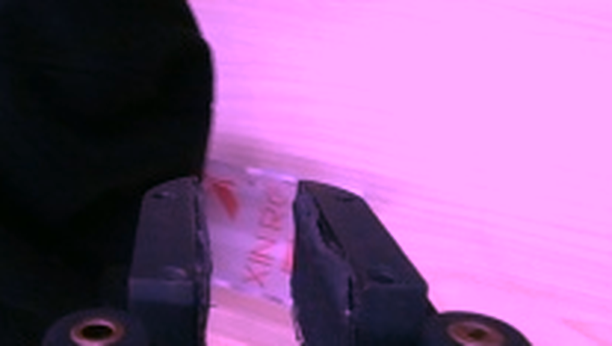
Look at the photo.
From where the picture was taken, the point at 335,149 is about 41.4 cm away.
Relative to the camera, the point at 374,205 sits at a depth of 40.2 cm.
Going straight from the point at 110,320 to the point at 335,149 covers 34.7 cm.
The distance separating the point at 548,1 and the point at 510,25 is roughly 2.6 cm.
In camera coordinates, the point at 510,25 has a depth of 41.8 cm.
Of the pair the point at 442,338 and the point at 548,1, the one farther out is the point at 548,1.
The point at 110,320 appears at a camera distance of 7.1 cm.
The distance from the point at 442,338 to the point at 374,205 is 33.0 cm.
